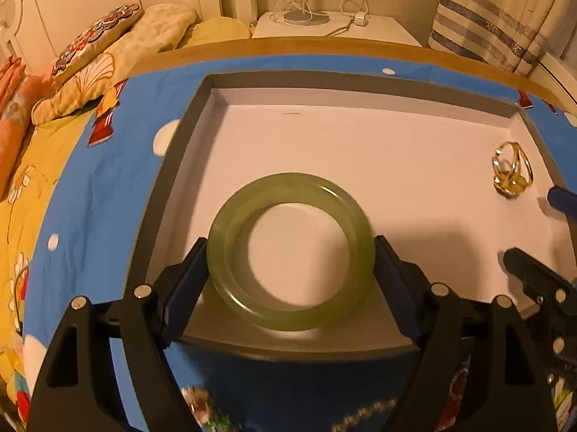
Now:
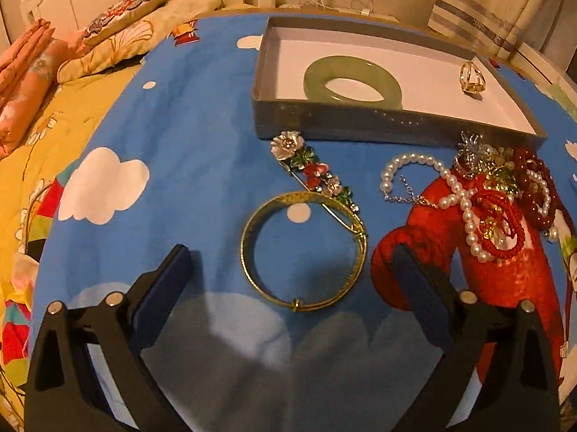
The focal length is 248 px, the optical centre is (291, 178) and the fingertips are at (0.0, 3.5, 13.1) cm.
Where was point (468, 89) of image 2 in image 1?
[505, 188]
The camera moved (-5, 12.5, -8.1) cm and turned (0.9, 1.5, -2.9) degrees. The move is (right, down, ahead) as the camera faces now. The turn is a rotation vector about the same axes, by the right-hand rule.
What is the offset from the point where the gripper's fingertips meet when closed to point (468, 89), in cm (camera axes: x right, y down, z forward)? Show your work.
Match in image 1: (505, 188)
Lens distortion: too large to triangulate
Depth by eye ≈ 21.6 cm
Right of the camera ≈ 20.3 cm
Down from the camera ≈ -10.2 cm
Offset = (right, down, depth) - fingertips = (20.3, -10.2, 21.6) - (0.0, 3.5, 13.1) = (20.3, -13.7, 8.5) cm
Would the fingertips close on that exact spot? no
